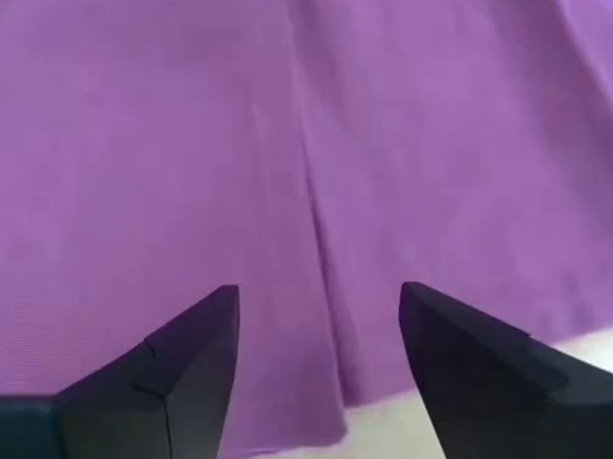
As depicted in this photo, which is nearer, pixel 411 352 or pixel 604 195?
pixel 411 352

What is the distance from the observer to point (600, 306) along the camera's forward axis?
159 mm

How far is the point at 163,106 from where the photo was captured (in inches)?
5.83

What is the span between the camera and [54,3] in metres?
0.150

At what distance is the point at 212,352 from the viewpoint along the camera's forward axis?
0.076m

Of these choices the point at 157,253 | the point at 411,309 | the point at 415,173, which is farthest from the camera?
the point at 415,173

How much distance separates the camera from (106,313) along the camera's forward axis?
128 mm

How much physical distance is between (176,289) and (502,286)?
10.9 centimetres

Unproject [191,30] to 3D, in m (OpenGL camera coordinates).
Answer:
(-0.042, 0.073, -0.158)

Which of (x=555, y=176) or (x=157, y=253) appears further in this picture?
(x=555, y=176)

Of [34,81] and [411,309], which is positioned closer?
[411,309]

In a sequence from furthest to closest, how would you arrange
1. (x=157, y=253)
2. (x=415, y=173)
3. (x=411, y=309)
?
(x=415, y=173), (x=157, y=253), (x=411, y=309)

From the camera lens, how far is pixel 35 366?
12.0cm

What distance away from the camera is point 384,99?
0.166m

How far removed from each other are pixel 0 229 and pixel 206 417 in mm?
100

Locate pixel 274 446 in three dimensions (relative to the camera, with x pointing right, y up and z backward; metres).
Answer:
(-0.010, -0.063, -0.127)

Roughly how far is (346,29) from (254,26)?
3.6 cm

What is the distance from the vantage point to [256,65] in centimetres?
15.9

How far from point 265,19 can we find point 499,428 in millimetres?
153

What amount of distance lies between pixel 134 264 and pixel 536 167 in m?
0.148

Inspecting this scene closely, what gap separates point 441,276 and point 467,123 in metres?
0.061

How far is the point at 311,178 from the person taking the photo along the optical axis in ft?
0.499

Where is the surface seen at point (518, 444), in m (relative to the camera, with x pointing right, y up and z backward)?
(0.030, -0.031, -0.065)
